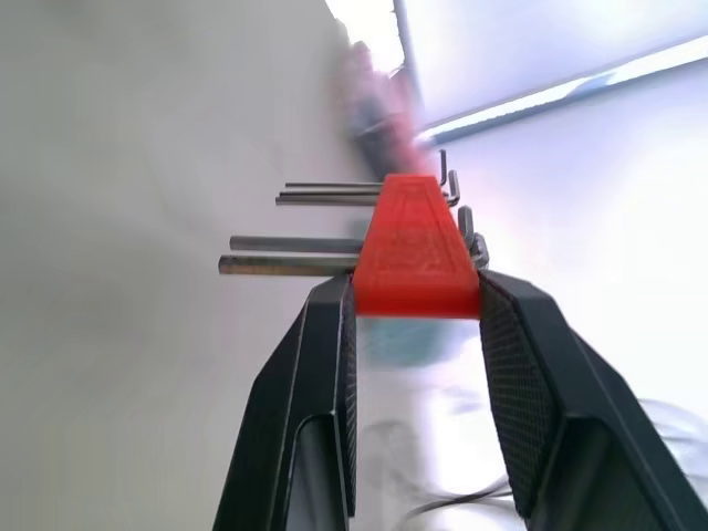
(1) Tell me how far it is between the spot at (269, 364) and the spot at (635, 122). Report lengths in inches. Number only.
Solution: 41.3
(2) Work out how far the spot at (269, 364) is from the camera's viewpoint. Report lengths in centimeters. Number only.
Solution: 6.9
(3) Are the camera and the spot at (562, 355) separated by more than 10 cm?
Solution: no
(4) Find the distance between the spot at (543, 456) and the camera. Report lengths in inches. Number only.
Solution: 2.5
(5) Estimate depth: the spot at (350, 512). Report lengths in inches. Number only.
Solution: 2.9
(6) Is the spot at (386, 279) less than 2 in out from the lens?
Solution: no
